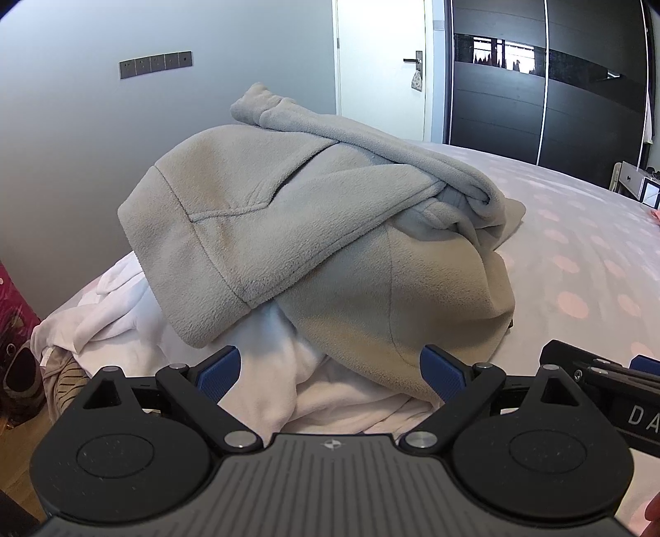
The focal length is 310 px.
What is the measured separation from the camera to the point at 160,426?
2.30 inches

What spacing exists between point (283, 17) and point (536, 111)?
72.56 inches

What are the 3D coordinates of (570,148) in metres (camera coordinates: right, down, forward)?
(1.723, -0.936, 1.596)

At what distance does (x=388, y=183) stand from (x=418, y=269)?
90 mm

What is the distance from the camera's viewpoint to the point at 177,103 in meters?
1.178

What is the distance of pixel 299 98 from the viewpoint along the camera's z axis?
1916 millimetres

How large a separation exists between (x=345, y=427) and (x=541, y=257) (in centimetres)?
52.2

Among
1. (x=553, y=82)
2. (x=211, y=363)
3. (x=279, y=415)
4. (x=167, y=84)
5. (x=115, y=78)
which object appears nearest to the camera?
(x=211, y=363)

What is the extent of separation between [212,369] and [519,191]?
104.6 centimetres

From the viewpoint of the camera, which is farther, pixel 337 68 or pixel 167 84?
pixel 337 68

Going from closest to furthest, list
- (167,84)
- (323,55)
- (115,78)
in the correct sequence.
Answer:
1. (115,78)
2. (167,84)
3. (323,55)

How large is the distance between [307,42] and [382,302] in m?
2.225

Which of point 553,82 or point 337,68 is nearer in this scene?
point 553,82

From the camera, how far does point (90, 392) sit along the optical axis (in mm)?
68

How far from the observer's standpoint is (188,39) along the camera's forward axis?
1033 mm

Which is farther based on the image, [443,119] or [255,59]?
[443,119]

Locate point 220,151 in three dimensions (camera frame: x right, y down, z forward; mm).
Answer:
(-125, -140, 310)

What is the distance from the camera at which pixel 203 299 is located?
0.738 feet

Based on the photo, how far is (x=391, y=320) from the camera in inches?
12.00

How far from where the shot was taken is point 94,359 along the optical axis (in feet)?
0.992

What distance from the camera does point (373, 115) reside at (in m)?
2.260

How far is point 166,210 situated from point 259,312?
5.07 inches

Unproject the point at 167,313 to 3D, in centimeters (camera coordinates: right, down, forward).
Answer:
(-13.0, 2.8, 21.8)
